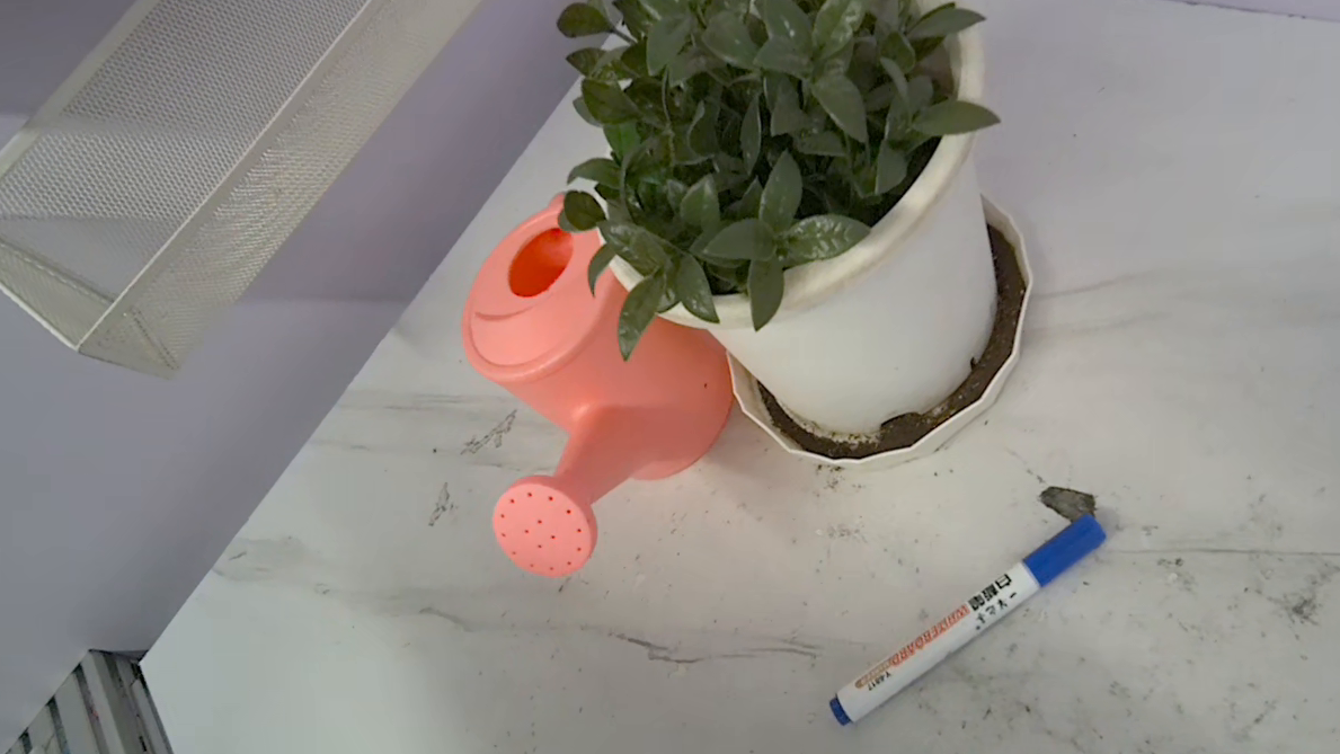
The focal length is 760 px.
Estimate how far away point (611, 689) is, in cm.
39.8
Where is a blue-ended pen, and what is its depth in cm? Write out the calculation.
Location: (1004, 594)
Opposite edges: (835, 716), (1099, 525)
Size in the image = √((1099 − 835)² + (716 − 525)²) = 326 px
Actual size ≈ 13.5 cm
Distance from the camera = focal length × actual size / size in the image = 760 × 13.5 / 326 = 31.5 cm
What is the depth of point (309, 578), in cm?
53.2
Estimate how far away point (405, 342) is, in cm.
59.6
